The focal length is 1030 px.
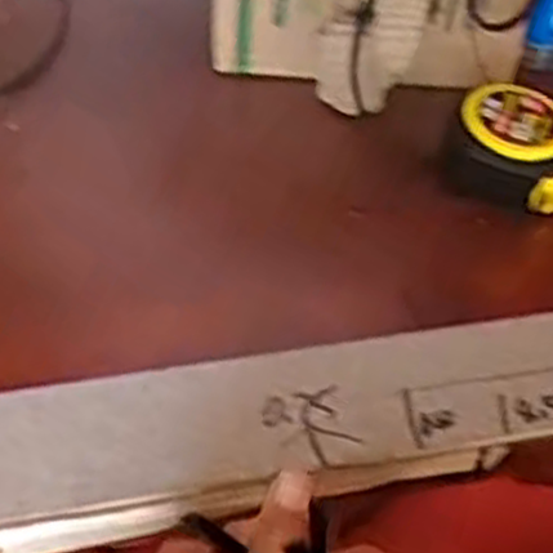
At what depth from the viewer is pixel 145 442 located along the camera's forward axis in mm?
515

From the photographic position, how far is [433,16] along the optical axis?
72.7 centimetres

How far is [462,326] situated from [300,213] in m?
0.13

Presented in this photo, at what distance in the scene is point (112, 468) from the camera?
504 millimetres

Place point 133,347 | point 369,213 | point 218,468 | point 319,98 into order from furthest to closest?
point 319,98
point 369,213
point 133,347
point 218,468

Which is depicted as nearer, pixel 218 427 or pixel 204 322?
pixel 218 427

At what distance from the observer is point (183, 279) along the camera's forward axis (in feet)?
1.99

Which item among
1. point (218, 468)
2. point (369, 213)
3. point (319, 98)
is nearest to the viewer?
point (218, 468)

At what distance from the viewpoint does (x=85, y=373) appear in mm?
572

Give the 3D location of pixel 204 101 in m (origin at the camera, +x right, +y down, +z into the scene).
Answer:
(-0.052, -0.125, 0.737)

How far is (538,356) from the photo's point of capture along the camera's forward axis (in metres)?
0.57

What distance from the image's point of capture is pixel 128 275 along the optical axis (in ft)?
2.00

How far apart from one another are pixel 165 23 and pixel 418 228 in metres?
0.28

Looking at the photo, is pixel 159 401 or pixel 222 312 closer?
pixel 159 401

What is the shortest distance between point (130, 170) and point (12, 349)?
150mm

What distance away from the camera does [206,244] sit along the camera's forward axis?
0.62 metres

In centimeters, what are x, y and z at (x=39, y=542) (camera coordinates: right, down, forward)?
(-11.3, 12.6, 48.7)

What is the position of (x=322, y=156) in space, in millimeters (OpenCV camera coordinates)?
(31, -80, 691)

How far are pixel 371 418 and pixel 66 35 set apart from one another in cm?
40.8

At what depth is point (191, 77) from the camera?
75.8 cm

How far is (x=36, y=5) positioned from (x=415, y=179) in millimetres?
352

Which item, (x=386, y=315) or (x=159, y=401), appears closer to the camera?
(x=159, y=401)

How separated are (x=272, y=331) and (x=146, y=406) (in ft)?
0.35
